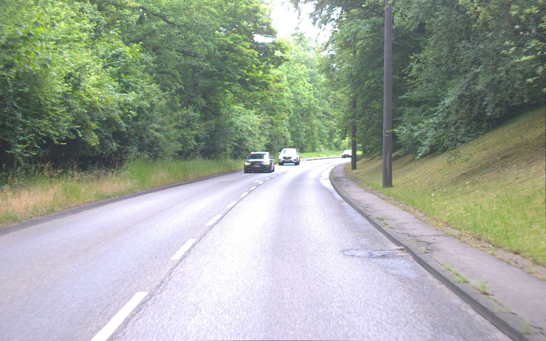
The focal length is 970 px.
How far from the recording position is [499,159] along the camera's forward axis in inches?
1115

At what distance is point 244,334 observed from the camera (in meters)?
8.14

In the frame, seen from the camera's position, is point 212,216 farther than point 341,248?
Yes

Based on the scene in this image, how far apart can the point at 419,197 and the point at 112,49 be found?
12.9 metres

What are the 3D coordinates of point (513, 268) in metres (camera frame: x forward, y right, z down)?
(11.80, 2.94, 1.22)

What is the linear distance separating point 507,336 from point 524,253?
16.4ft

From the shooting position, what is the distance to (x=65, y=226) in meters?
18.7

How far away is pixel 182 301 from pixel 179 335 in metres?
1.78

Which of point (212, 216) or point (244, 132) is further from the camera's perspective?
point (244, 132)

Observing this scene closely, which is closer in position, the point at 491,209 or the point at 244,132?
the point at 491,209

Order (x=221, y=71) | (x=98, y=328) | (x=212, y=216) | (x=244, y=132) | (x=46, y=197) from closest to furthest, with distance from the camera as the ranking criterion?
(x=98, y=328), (x=46, y=197), (x=212, y=216), (x=221, y=71), (x=244, y=132)

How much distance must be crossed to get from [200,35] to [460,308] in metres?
40.5

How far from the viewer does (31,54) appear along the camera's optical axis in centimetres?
2142

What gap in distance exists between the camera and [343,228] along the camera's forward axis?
63.5ft

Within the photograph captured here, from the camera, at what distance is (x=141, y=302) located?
9748mm

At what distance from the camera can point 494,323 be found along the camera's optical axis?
28.2ft

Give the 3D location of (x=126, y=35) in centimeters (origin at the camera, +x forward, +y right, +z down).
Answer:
(4090, -605, -551)

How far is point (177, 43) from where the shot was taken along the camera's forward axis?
4843 centimetres

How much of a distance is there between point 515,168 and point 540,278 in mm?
14540

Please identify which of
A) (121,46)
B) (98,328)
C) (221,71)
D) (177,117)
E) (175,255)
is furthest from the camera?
(221,71)

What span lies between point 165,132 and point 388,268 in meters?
29.8

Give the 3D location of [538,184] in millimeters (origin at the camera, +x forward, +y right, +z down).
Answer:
(20309, 5576, 366)

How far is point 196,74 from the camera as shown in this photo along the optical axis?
199ft
